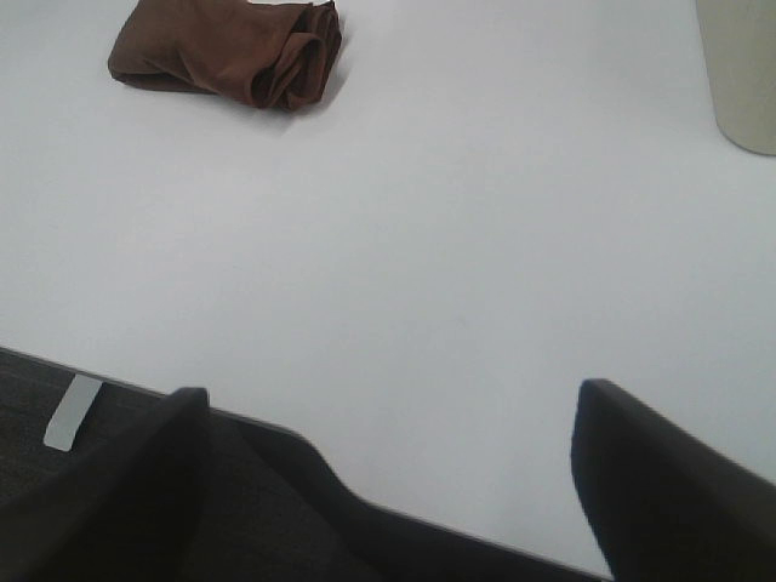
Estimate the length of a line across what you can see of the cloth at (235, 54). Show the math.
Real size ≈ 17.7 cm
Opposite edges: (112, 52), (335, 56)
Apparent size = sqrt((335 - 112)^2 + (56 - 52)^2) = 223 px
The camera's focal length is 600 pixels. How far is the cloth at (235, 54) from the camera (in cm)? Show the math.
Depth = focal length * real size / apparent size = 600 * 17.7 / 223 = 47.6 cm
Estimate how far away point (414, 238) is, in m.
0.40
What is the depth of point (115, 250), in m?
0.42
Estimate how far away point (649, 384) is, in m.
0.34
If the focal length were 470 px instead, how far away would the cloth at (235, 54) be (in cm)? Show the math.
Depth = focal length * real size / apparent size = 470 * 17.7 / 223 = 37.3 cm
